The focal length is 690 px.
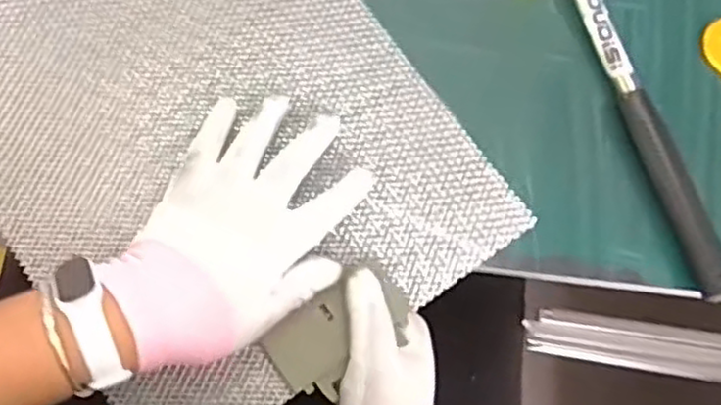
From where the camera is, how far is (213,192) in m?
0.404

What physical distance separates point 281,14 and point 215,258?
0.558 feet

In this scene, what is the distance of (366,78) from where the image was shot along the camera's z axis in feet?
1.494

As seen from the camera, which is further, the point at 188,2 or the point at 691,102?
the point at 691,102

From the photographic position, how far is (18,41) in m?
0.413

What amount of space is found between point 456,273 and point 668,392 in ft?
2.501

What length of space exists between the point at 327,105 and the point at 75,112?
0.163 meters

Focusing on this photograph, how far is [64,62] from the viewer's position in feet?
1.391

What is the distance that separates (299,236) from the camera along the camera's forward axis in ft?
1.341

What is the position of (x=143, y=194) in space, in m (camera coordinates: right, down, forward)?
(-0.137, -0.005, 0.423)

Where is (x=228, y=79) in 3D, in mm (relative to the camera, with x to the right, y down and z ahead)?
(-85, -79, 439)

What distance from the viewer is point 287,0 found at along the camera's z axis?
45.2cm

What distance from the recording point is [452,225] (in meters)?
0.448

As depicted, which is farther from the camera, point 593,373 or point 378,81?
point 593,373

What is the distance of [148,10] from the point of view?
43.7 centimetres

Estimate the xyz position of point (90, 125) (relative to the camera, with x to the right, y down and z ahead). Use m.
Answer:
(-0.174, -0.050, 0.425)

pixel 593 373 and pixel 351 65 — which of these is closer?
pixel 351 65

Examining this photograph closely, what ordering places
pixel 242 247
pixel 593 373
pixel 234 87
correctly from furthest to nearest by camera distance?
pixel 593 373 > pixel 234 87 > pixel 242 247

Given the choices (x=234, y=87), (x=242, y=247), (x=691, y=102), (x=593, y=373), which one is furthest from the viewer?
(x=593, y=373)

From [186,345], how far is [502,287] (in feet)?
1.194

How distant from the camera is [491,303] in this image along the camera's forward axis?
65.1cm

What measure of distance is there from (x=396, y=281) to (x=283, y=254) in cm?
7.5

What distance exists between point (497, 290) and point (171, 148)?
13.58 inches
